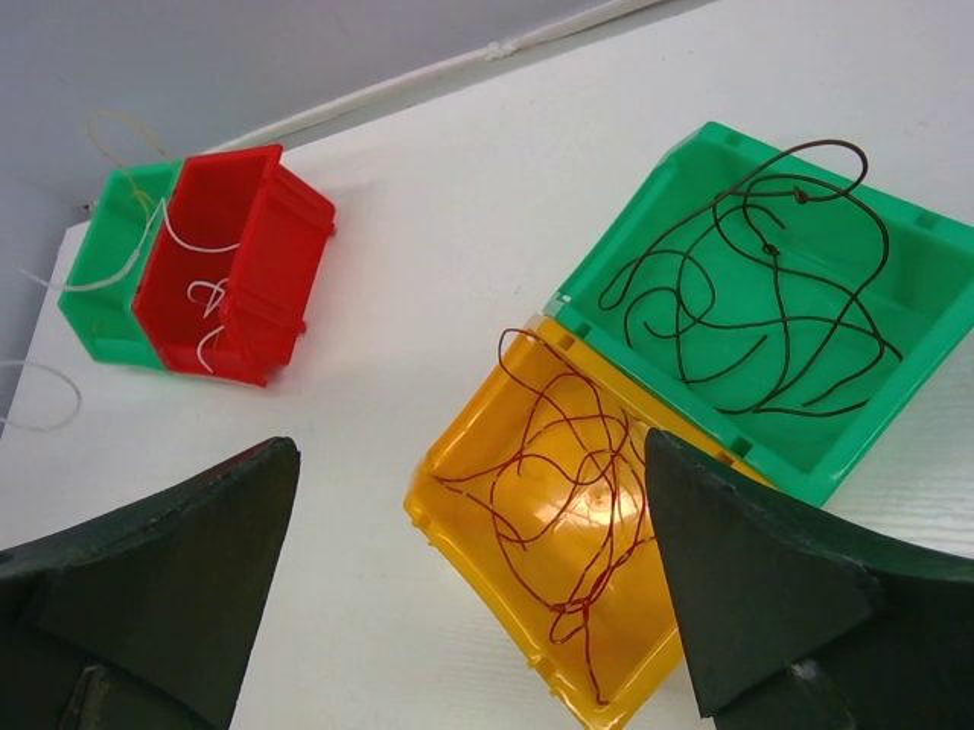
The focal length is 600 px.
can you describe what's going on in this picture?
a few plastic bins in green, red and yellow sit on a white surface, with thin cords or cables lying loosely in them. two dark gripper fingers poke in from the bottom of the view. some pale cords also stick out over the bins at the upper left.
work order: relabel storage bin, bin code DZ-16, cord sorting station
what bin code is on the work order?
DZ-16
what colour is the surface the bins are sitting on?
it's white.
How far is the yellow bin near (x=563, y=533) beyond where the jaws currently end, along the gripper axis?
63 mm
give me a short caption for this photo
colourful plastic bins holding loose cords on a white surface, seen from above a gripper.
